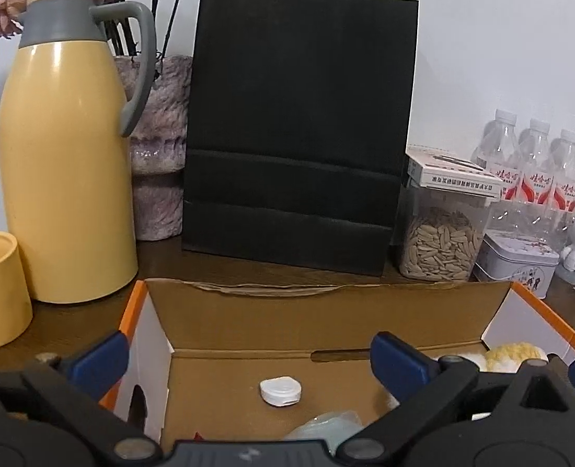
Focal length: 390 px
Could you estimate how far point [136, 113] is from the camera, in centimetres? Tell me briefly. In this image, the depth of point [136, 113] is roughly 31.2 centimetres.
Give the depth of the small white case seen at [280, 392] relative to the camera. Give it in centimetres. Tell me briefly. The camera sees the small white case seen at [280, 392] at a depth of 25.3 centimetres.
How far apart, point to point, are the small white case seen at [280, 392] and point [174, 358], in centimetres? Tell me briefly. The distance from the small white case seen at [280, 392] to point [174, 358] is 9.0 centimetres.
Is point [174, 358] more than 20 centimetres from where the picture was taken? Yes
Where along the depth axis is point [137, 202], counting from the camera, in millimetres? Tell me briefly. From the viewpoint of this photo, point [137, 202] is 463 millimetres away.
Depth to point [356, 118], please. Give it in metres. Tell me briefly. The estimated depth of point [356, 118] from the camera is 0.407 metres.
